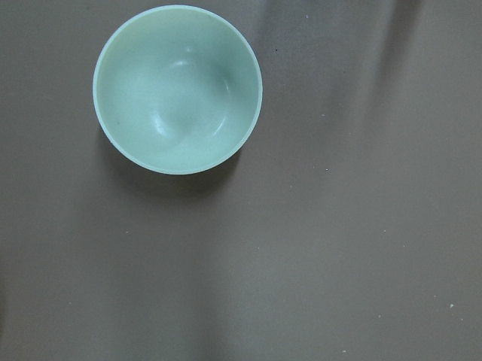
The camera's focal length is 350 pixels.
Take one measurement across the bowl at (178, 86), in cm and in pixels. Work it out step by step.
Physical span: about 13.4 cm
Edge pixels: (93, 89), (261, 89)
Span in pixels = 261 - 93 = 168 px
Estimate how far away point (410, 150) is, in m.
0.34
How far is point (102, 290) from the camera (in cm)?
33.3
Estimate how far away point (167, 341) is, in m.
0.34
